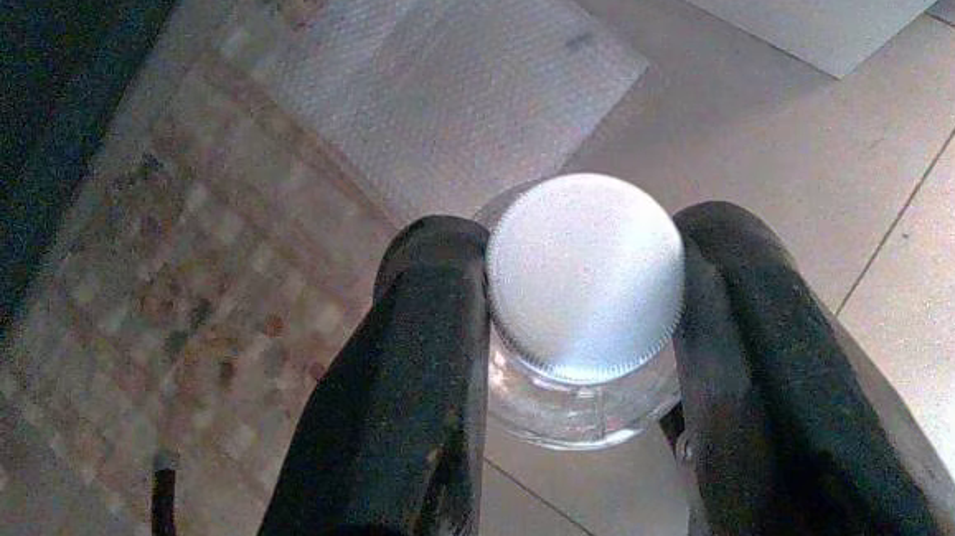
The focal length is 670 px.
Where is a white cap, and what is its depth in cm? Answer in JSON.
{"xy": [584, 251], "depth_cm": 8.9}
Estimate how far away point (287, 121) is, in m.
0.72
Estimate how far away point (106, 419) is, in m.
0.77
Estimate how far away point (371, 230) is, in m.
0.70
